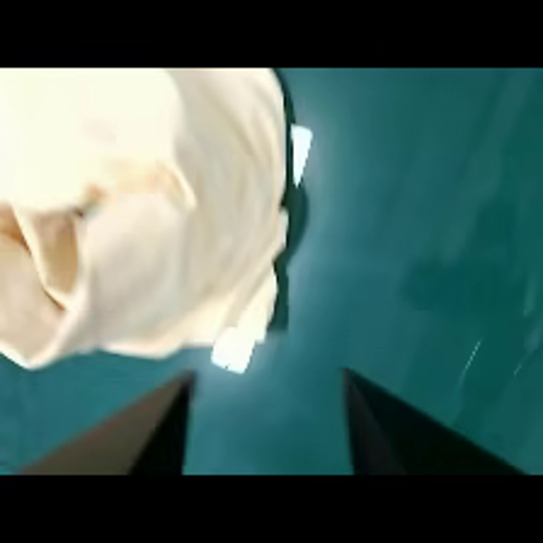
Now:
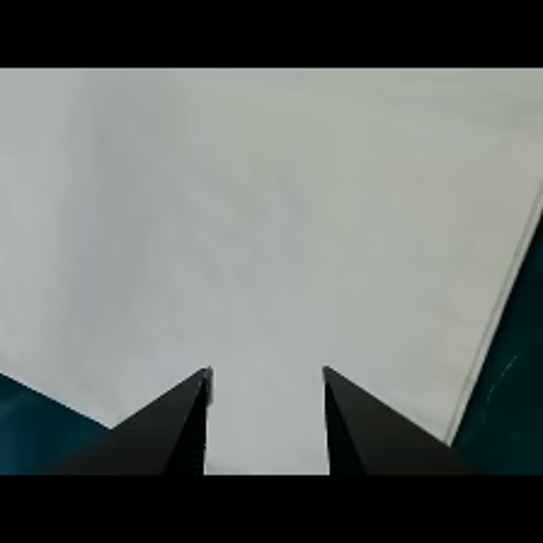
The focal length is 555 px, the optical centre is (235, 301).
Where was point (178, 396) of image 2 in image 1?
on the gripper
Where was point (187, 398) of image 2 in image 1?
on the gripper
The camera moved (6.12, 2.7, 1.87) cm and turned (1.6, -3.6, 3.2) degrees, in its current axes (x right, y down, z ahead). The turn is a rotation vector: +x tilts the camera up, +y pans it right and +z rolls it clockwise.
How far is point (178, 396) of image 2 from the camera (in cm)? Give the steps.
Same point in image 1: it moves with the camera, so can't triangulate
Depth ≈ 14.4 cm
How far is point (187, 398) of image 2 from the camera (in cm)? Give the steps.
Same point in image 1: it moves with the camera, so can't triangulate
Depth ≈ 14.2 cm
